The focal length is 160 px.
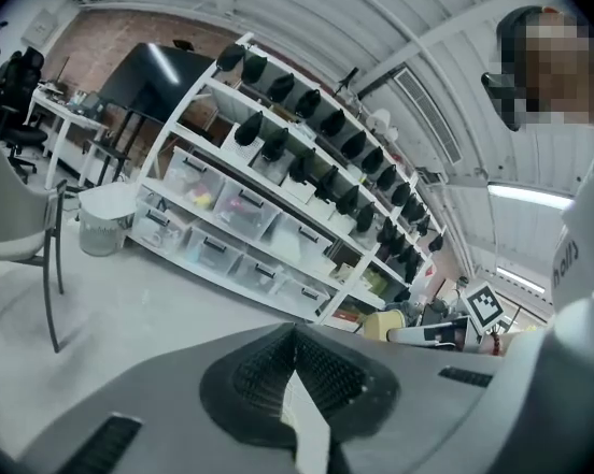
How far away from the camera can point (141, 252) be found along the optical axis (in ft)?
3.40

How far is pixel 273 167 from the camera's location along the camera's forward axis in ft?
3.56

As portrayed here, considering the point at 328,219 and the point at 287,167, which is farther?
the point at 328,219

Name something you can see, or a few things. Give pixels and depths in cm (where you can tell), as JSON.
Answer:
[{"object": "container", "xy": [386, 326], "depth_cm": 23.8}, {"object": "white bucket", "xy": [105, 218]}]

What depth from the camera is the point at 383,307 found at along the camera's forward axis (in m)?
1.82

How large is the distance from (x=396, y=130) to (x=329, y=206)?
1099 millimetres

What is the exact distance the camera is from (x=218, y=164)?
4.636ft

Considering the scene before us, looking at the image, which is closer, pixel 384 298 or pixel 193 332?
pixel 193 332

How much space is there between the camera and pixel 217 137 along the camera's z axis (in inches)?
56.25

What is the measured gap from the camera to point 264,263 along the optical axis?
1236mm

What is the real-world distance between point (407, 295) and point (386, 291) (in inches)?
12.21

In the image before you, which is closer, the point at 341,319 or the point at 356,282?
the point at 356,282

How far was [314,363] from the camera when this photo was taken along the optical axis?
0.273 feet

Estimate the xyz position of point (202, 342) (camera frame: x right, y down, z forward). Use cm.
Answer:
(-55.9, 62.5, 77.5)

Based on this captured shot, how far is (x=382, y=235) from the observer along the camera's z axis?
1367mm

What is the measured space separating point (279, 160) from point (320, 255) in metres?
0.77

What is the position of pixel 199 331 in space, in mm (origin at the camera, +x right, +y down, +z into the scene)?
(-606, 588, 828)

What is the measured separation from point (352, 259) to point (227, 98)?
220.0 cm
